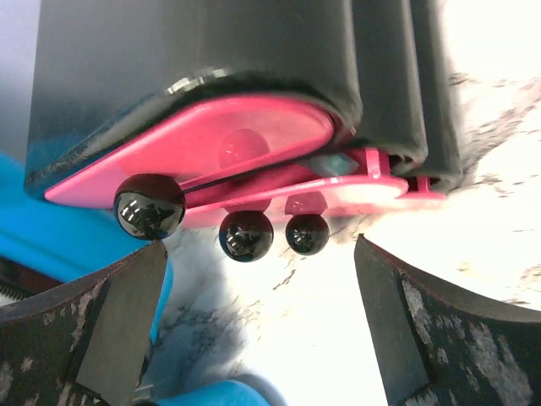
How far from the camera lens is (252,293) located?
308mm

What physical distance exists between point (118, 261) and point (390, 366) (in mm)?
99

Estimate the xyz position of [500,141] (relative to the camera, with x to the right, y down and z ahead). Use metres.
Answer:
(0.130, -0.036, 0.188)

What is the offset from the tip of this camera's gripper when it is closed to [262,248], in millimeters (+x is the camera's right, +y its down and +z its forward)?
(0, 4, 33)

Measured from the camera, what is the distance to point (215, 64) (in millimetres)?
82

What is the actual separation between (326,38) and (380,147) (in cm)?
5.4

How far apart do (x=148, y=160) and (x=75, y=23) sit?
0.078 m

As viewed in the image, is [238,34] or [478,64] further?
[478,64]

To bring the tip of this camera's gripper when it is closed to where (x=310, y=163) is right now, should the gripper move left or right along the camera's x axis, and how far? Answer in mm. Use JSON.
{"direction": "right", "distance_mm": 22}

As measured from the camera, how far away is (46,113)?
0.161m

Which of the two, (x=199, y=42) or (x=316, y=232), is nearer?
(x=199, y=42)

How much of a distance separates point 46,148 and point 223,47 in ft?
0.394

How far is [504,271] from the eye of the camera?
0.595ft

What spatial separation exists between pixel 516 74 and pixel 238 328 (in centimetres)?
28.8

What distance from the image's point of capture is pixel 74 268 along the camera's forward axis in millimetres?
204

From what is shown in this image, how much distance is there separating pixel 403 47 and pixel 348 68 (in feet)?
0.186

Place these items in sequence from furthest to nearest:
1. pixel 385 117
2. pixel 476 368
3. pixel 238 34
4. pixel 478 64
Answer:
pixel 478 64 → pixel 385 117 → pixel 238 34 → pixel 476 368

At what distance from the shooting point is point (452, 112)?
0.207 meters

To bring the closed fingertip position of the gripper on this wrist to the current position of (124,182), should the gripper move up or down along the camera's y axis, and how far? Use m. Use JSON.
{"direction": "up", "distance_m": 0.029}

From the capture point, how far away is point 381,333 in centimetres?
11.4

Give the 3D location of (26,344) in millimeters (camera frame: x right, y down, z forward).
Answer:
(-49, 28, 66)

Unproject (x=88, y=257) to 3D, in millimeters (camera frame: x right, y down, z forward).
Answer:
(-122, 35, 218)

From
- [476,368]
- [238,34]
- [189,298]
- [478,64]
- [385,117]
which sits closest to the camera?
[476,368]

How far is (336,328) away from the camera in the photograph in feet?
0.808

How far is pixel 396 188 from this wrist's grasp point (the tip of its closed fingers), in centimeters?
6.7

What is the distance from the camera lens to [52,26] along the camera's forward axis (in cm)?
16.9
